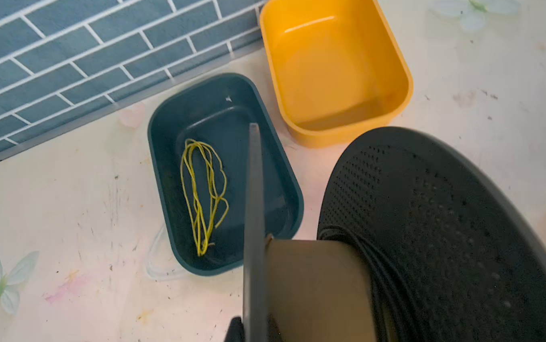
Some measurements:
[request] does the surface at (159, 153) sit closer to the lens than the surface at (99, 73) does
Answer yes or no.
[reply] Yes
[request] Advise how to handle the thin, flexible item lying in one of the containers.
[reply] Pinch the bundle gently near its middle and lift slowly so the strands don't tangle or snag.
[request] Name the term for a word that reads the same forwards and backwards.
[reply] A palindrome
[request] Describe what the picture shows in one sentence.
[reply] Seen from above, a dark teal tray with a bundle of yellow cord in it and a yellow-orange tray sit on a pale, marked surface beside a blue brick-patterned strip, with dark gripper parts in the foreground.
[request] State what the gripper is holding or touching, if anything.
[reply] Nothing that can be clearly seen
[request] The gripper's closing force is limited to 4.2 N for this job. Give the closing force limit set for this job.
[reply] 4.2 N
